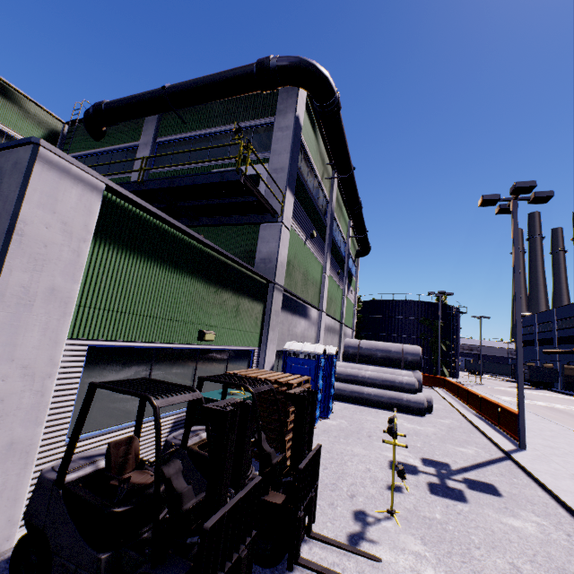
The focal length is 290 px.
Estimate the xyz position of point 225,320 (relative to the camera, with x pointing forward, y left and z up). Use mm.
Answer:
(8328, 1783, -976)

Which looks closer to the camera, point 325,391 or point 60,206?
point 60,206

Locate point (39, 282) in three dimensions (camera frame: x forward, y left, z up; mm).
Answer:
(3752, 3242, 53)

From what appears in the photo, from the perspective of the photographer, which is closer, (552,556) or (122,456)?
(122,456)

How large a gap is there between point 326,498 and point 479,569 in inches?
100

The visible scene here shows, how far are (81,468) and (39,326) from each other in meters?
1.87

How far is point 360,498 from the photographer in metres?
5.88

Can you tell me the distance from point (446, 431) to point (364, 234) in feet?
60.4

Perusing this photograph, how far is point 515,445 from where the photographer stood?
10711 millimetres

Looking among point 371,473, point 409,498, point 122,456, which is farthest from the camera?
point 371,473

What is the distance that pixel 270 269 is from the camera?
36.7 ft

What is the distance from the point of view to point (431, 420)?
1405 cm

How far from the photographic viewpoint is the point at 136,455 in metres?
3.74

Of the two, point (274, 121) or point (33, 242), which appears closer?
point (33, 242)

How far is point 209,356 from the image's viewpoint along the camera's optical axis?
7883 mm

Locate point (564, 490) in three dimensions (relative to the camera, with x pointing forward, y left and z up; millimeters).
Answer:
(7117, -6884, -5038)

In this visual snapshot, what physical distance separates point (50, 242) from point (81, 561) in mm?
3670

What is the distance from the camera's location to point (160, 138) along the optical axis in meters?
15.4

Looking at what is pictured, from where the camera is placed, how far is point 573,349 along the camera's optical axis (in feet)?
155

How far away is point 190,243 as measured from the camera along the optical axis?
6789mm

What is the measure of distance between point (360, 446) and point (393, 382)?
25.4 ft

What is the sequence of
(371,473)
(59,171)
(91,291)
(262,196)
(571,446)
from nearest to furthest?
(59,171)
(91,291)
(371,473)
(262,196)
(571,446)

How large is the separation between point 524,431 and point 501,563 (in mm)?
8002
